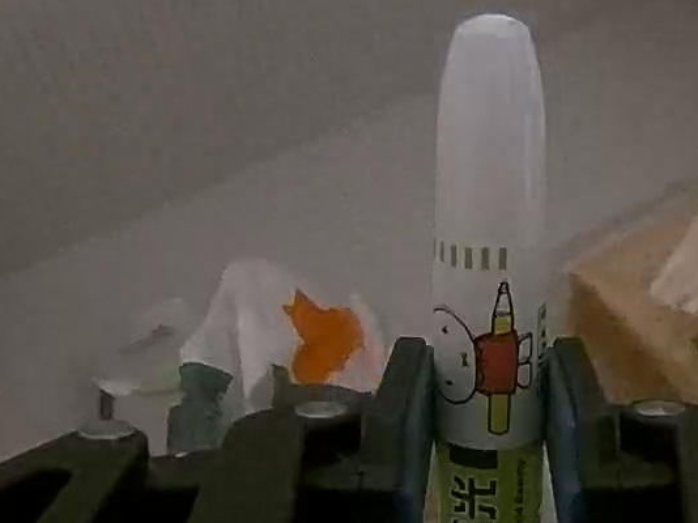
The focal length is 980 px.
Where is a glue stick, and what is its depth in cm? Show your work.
Position in the image: (489, 303)
Edge pixels: (433, 313), (547, 313)
Span in the image = 547 − 433 = 114 px
True span ≈ 1.6 cm
Depth = focal length × true span ÷ span in the image = 980 × 1.6 ÷ 114 = 13.8 cm
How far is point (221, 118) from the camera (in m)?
0.26
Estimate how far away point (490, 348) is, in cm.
13.6
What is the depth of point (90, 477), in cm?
8.4
